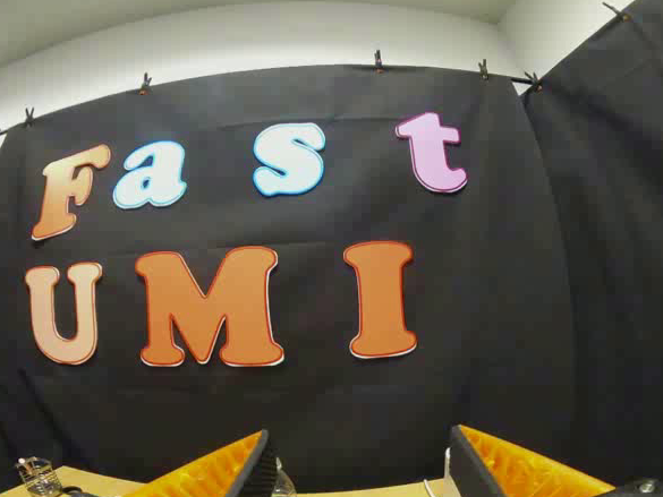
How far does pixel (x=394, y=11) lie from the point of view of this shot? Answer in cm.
I'd estimate 186.9cm.
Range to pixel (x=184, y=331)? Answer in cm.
It's 77.6cm away.
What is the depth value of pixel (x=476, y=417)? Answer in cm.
The depth is 76.2cm.
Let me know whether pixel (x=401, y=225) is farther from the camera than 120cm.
No
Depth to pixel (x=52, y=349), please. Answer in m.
0.713m or so.
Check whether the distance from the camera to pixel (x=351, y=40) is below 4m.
Yes
